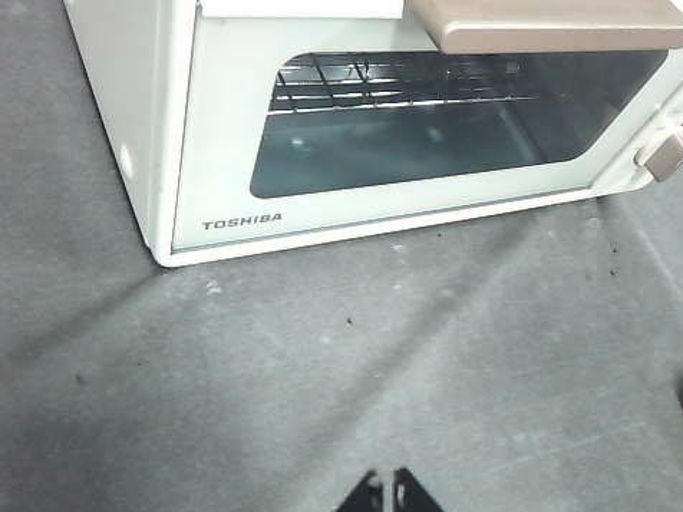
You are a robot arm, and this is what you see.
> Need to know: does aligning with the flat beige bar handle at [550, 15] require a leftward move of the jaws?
no
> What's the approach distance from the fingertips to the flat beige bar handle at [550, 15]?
Still 16.1 centimeters.
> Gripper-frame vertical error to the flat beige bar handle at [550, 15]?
You'd move 9.8 centimeters up.
